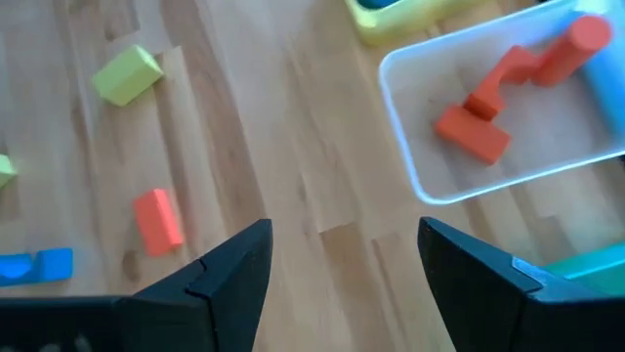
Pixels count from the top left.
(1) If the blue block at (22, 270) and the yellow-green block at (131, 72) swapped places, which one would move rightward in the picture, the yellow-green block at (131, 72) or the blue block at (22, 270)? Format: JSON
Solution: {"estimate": "the blue block"}
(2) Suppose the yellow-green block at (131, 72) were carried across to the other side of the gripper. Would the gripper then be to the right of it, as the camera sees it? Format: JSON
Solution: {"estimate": "no"}
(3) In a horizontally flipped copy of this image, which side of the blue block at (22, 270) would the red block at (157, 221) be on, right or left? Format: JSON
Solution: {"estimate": "left"}
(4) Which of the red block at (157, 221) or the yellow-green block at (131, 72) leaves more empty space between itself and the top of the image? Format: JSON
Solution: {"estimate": "the red block"}
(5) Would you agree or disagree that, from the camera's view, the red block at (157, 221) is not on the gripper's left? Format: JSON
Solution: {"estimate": "disagree"}
